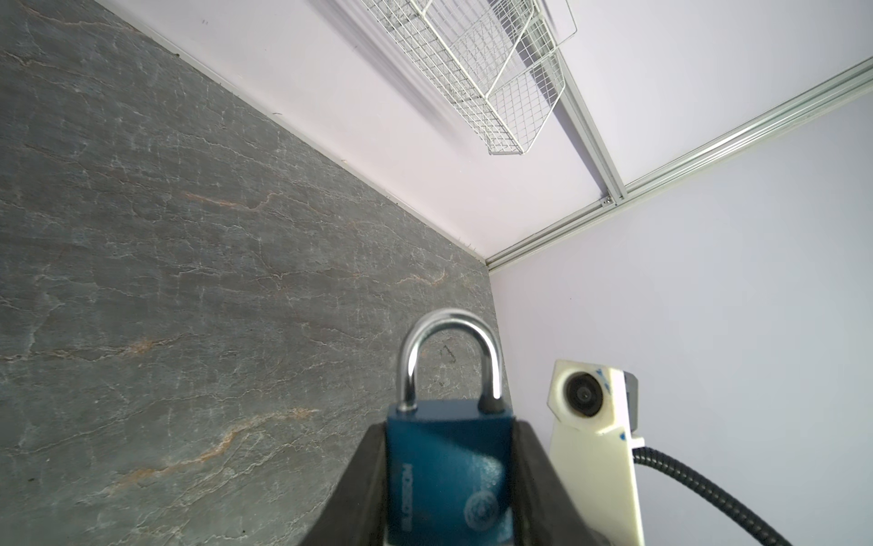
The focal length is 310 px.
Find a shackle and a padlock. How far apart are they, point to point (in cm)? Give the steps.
Shackle: pixel (444, 319), depth ≈ 9.0 cm
Padlock: pixel (447, 438), depth ≈ 8.5 cm
Gap in the image plane ≈ 3.0 cm
Depth gap = 9.0 - 8.5 = 0.5 cm
Distance = √(gap in the image plane² + depth gap²) = √(3.0² + 0.5²) = 3.0 cm
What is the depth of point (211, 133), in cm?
40.9
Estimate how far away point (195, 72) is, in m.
0.424
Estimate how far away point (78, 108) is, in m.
0.311
